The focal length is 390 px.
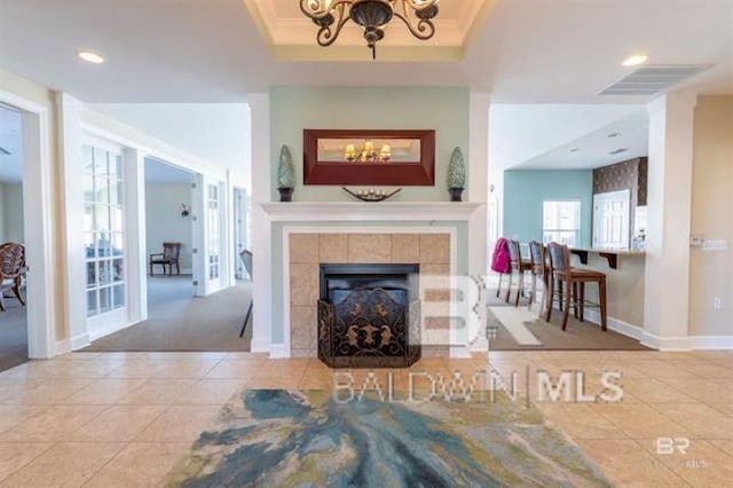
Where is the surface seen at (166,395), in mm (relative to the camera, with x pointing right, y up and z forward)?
(-1430, -1086, 2764)

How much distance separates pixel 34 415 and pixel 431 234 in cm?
316

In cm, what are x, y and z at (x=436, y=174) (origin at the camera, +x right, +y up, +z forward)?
(65, 64, 357)

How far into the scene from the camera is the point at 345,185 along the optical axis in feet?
11.7

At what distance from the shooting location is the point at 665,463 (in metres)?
1.97

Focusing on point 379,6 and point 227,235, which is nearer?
point 379,6

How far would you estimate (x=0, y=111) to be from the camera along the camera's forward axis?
14.0 ft

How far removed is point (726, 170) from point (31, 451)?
5.89m

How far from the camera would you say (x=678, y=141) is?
12.1 feet

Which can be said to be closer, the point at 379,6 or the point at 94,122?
the point at 379,6

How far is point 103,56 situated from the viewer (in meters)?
2.91

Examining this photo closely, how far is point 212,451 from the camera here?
2.06 metres

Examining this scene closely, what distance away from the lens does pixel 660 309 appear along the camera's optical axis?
148 inches

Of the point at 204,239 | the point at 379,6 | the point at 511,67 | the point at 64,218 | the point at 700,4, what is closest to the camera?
the point at 379,6

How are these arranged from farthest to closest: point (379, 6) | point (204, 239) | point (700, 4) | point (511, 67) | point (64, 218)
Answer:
point (204, 239) > point (64, 218) > point (511, 67) > point (700, 4) > point (379, 6)

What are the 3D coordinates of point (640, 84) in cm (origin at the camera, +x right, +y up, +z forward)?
(245, 143, 346)

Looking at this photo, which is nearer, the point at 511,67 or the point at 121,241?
the point at 511,67

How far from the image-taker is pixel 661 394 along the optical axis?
9.02 ft

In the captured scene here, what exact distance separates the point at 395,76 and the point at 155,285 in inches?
288

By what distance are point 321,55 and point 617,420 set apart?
3.26 metres

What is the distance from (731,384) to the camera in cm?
293

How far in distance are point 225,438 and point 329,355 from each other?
1250 millimetres

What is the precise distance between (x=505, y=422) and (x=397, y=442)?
716mm
